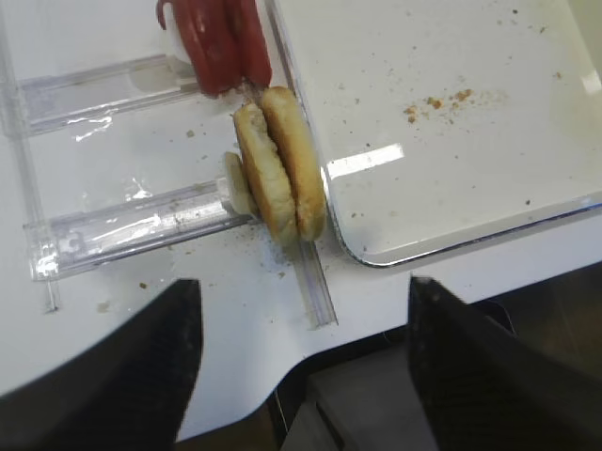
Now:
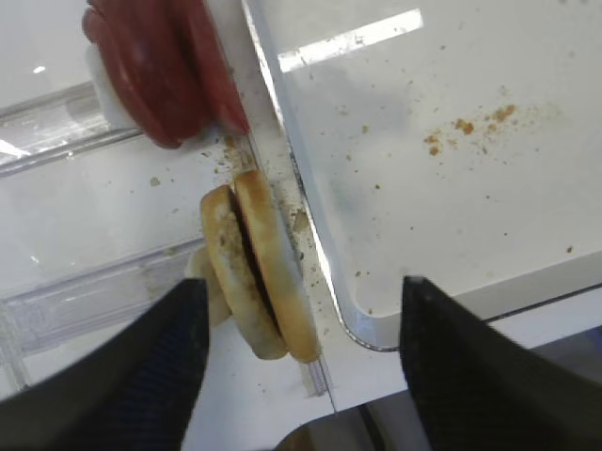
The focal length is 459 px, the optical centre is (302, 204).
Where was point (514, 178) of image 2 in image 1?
[477, 143]
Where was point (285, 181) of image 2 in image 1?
hidden
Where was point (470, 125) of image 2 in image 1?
[438, 102]
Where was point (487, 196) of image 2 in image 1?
[457, 156]
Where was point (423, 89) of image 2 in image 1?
[401, 75]
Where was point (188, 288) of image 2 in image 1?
on the gripper
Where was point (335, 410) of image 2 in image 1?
[335, 344]
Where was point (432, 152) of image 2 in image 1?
[410, 120]
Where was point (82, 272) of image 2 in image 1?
[122, 204]
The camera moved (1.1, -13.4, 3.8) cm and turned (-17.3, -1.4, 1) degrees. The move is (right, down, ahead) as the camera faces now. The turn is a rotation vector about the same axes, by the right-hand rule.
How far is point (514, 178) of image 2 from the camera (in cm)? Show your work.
Match in image 1: (477, 143)
Lens distortion: small
Corrected for the turn = (477, 143) rotated by (17.3, 1.4, -1) degrees = (505, -14)
Disparity in y = -14 - 178 = -192 px
Pixels from centre = -14 - 204 = -218 px
Depth = (focal length * move down - pixels from centre * move ahead) / disparity = (459 * (-13.4) - (-218) * 3.8) / (-192) = (-6150.6 - (-828.4)) / (-192) = -5322.2 / (-192) = 27.7 cm
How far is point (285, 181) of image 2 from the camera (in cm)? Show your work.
Match in image 1: hidden, so can't triangulate
Depth ~ 27.3 cm
